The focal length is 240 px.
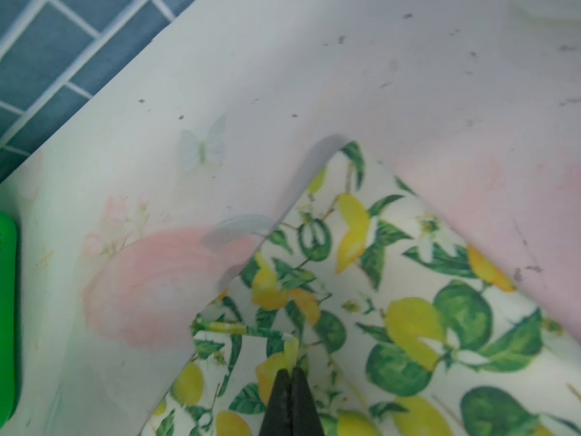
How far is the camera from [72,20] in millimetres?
195

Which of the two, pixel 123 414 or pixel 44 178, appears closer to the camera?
pixel 123 414

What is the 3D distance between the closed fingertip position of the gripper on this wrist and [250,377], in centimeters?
4.3

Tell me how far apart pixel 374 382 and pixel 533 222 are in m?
0.089

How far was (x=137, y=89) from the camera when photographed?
0.687 feet

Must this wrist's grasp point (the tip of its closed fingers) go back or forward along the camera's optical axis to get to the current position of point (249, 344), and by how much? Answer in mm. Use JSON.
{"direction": "forward", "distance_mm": 33}

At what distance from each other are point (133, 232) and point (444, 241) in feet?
0.655

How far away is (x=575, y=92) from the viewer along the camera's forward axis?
0.321ft

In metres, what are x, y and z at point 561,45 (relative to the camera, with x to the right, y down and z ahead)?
(0.110, -0.065, 0.102)

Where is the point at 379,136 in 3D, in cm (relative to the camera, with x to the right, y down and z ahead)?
(4.5, -3.8, 12.4)

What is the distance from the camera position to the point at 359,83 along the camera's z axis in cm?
13.3

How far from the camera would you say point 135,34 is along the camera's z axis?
0.217m

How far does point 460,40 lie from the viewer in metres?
0.117

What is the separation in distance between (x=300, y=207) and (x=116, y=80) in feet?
0.703

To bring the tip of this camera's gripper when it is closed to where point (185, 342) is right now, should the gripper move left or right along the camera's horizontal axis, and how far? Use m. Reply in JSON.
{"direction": "left", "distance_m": 0.066}

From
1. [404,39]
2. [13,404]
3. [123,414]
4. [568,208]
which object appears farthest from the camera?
[13,404]

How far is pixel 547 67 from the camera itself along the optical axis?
0.103m

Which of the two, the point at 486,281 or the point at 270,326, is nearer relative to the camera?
the point at 486,281

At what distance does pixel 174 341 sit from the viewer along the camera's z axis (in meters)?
0.153

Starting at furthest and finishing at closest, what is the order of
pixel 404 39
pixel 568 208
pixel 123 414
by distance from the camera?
pixel 123 414
pixel 404 39
pixel 568 208

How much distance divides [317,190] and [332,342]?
0.238ft

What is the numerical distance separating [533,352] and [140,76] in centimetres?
29.4

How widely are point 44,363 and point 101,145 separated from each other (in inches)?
7.12

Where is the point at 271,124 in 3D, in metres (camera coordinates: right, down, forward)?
(-0.012, -0.053, 0.150)

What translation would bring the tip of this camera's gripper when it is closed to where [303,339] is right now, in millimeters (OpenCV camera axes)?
(6, 3, 28)

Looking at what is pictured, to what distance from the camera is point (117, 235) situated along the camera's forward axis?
0.621 ft

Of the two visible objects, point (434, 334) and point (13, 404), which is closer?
point (434, 334)
